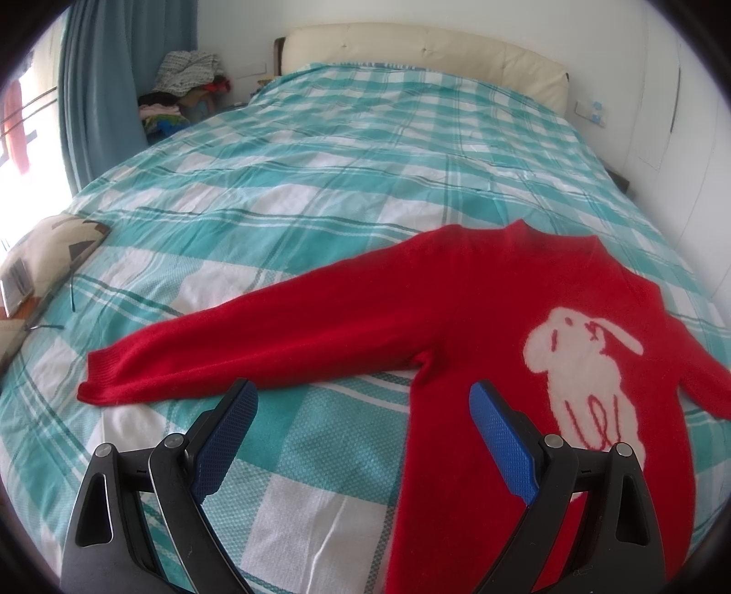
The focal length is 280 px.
Tell me the distance from the camera to the surface at column 421, row 346. Answer in cm. Round it. Say it as you would aloud.
Answer:
twenty-one centimetres
The surface at column 328, row 409 farther than the surface at column 373, row 527 by, in cm? Round it. Say it as you would aloud.
Answer:
five centimetres
How much distance separates the camera from the surface at column 368, row 487, in cm? Round it. Say it as you would aloud.
Answer:
fifteen centimetres
